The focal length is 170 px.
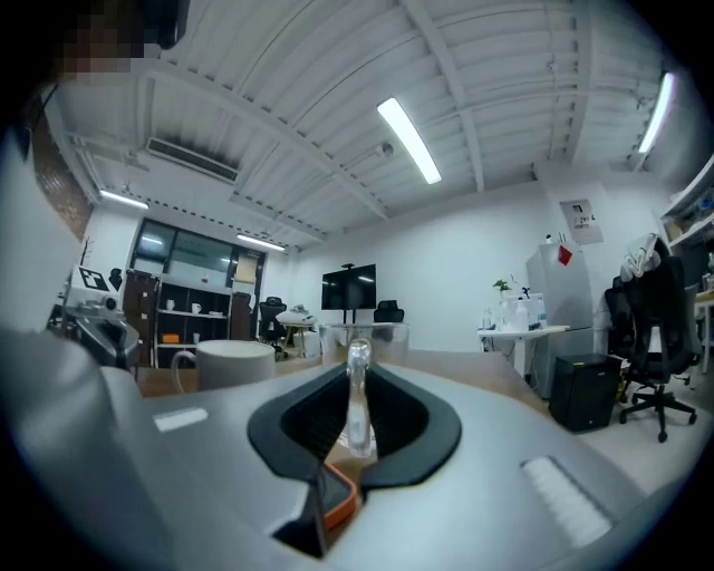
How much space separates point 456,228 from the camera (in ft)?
7.870

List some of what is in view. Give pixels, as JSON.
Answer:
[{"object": "glass cup", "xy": [357, 428]}]

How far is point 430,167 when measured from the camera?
1.670 meters

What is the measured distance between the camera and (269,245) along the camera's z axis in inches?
162.39

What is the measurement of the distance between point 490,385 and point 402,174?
2.857 metres

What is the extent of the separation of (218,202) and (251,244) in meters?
1.612

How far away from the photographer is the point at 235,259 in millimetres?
4011

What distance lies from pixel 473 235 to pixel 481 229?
0.527ft

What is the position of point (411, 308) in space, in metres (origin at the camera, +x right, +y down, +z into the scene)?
(0.836, 0.439, 2.623)

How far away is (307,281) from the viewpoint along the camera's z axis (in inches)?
175.18

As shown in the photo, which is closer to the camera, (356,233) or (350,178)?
(350,178)

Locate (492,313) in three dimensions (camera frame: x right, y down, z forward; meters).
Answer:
(1.763, 0.434, 1.862)

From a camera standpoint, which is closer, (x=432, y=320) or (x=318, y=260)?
(x=432, y=320)

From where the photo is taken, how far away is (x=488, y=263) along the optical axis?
79.41 inches

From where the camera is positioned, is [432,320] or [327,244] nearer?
[432,320]

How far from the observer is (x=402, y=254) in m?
2.913

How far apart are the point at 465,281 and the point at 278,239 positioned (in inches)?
181.07

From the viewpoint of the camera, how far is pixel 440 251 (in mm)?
2508
